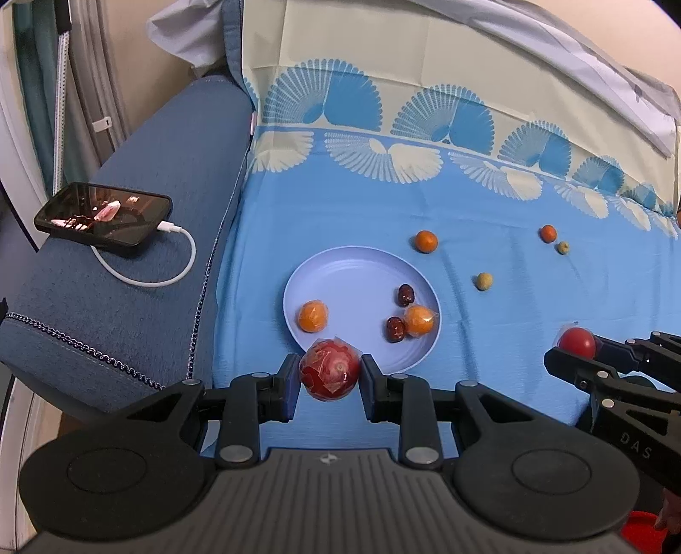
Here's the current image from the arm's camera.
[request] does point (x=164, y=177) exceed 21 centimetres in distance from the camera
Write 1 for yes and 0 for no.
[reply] 1
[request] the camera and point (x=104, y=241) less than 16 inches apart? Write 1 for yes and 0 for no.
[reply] 1
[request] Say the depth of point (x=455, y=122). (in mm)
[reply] Approx. 658 millimetres
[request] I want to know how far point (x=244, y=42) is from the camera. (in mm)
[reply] Approx. 523 millimetres
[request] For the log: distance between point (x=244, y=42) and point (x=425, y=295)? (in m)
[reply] Approx. 0.639 metres
